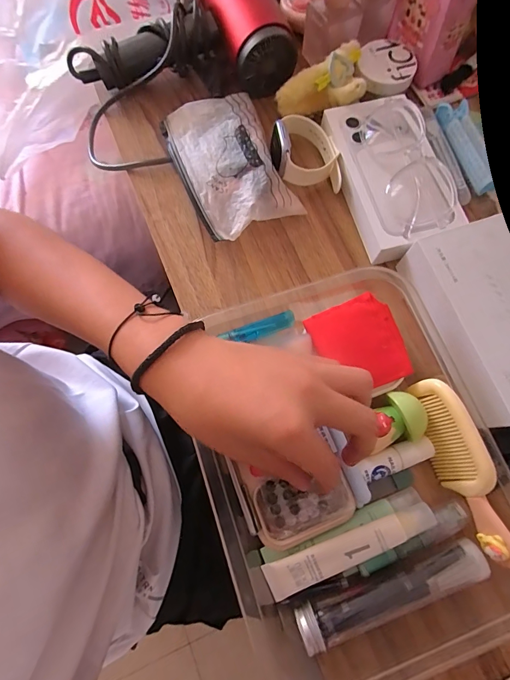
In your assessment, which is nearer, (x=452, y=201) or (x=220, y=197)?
(x=452, y=201)

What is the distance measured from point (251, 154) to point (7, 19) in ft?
1.78

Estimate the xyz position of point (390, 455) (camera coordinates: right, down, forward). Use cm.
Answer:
(10.6, 9.0, 27.9)

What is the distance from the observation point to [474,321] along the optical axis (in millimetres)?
287

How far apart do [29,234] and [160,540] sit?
322mm

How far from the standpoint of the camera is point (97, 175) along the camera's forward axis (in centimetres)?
59.4

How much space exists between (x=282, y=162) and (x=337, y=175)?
0.186 ft

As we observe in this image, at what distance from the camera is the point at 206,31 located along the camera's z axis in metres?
0.39

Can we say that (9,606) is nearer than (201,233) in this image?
Yes

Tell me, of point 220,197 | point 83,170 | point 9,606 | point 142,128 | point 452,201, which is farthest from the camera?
point 83,170

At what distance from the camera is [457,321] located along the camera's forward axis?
11.41 inches

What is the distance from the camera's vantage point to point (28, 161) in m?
0.59

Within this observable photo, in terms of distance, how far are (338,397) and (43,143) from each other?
1.977 ft

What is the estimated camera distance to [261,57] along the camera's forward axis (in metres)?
0.37

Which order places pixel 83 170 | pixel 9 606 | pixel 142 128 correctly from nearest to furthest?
pixel 9 606
pixel 142 128
pixel 83 170

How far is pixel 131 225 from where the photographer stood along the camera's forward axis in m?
0.59

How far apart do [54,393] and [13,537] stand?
0.461 ft

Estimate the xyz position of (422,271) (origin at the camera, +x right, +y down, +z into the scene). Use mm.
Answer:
(142, -58, 304)

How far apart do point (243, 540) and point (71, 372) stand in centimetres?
27.9

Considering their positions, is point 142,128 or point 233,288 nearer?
point 233,288

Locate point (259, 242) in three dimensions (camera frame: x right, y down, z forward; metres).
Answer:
(0.005, -0.097, 0.356)

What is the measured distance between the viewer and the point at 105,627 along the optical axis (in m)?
0.28

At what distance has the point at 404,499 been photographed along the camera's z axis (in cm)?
27.2
